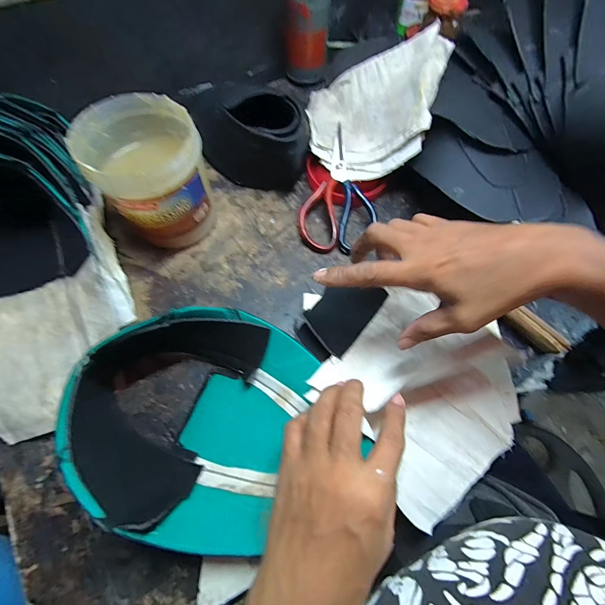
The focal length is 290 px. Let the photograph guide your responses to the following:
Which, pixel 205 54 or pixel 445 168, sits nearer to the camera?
pixel 445 168

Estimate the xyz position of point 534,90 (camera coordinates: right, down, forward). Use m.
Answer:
(0.262, -0.239, 0.330)

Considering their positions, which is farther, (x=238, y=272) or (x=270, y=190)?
(x=270, y=190)

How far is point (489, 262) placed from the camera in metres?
0.19

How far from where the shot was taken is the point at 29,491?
10.79 inches

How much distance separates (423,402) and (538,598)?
5.76 inches

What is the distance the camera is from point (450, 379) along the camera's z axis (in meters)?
0.30

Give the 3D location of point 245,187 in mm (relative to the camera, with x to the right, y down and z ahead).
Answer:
(-85, -173, 439)

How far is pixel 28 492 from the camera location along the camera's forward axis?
0.27m

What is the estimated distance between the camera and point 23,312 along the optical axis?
30.9cm

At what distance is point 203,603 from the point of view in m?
0.23

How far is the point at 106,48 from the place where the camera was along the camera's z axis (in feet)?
1.39

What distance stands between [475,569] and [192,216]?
0.40 meters

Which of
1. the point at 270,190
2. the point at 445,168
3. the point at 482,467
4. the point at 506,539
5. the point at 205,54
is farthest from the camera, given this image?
the point at 205,54

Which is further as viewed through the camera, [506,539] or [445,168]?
[445,168]

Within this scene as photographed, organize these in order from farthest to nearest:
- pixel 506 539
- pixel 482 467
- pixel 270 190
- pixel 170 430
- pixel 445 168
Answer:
pixel 270 190
pixel 445 168
pixel 170 430
pixel 482 467
pixel 506 539

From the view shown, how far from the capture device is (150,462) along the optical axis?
10.37 inches

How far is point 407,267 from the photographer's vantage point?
0.22m

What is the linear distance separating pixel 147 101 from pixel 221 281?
209 millimetres

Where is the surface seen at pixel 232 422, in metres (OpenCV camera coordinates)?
(-0.067, 0.115, 0.281)

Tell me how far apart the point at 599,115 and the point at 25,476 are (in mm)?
680

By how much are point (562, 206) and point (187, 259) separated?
0.45 metres

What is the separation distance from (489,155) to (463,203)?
0.06 m
